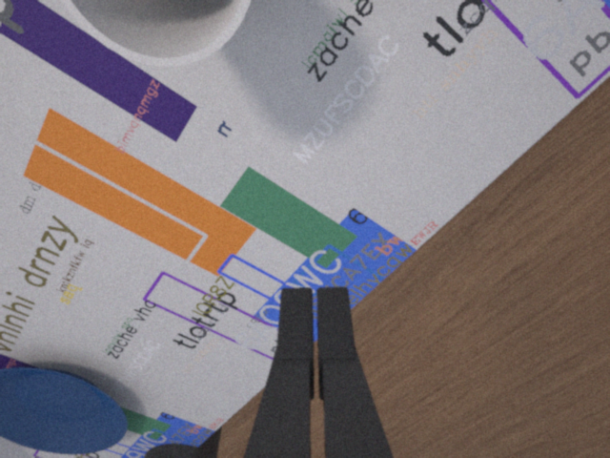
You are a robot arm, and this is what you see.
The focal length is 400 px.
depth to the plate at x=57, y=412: 17 in
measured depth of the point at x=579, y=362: 59 in
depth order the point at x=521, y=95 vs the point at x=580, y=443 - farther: the point at x=580, y=443
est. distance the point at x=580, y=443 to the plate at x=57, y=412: 86 in
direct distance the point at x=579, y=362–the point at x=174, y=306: 66 in
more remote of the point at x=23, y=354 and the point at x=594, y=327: the point at x=594, y=327
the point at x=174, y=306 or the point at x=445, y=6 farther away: the point at x=174, y=306
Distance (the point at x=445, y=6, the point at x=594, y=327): 61 in
